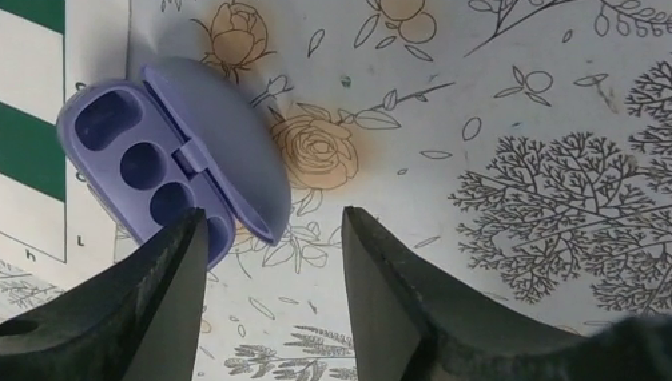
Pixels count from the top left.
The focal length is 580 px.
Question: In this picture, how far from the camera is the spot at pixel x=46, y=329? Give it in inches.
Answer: 2.8 in.

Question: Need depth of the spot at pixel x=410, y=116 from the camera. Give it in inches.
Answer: 5.9 in.

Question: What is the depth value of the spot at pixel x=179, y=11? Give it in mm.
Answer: 148 mm.

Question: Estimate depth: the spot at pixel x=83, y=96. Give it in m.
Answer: 0.143 m.

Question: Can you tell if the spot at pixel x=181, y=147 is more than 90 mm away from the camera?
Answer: Yes.

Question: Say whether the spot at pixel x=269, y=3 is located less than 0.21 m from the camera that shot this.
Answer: Yes.

